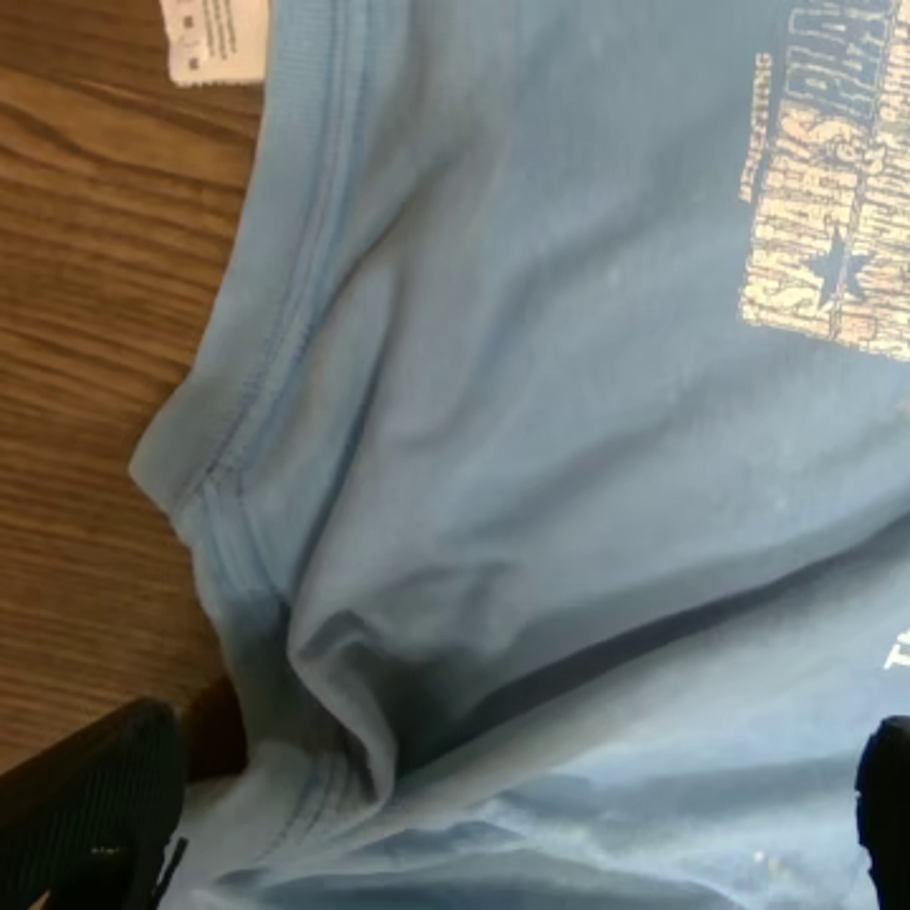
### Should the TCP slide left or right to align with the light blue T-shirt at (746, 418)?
Right, I think.

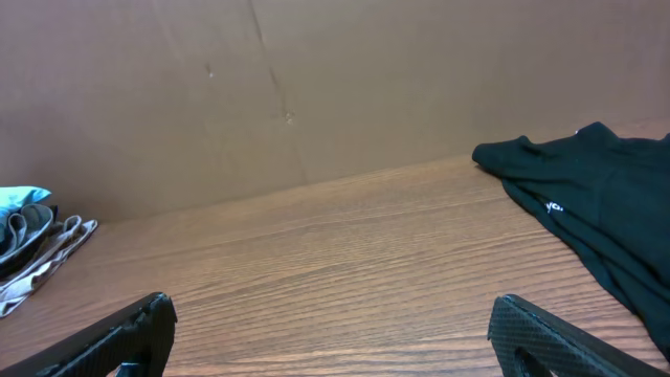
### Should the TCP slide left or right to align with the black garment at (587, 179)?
Right, I think.

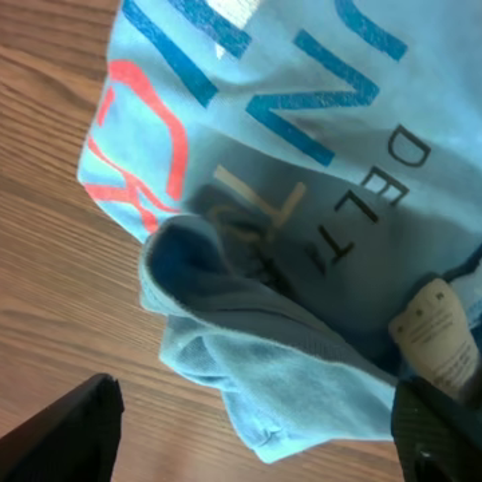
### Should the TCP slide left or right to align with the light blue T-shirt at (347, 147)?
Right, I think.

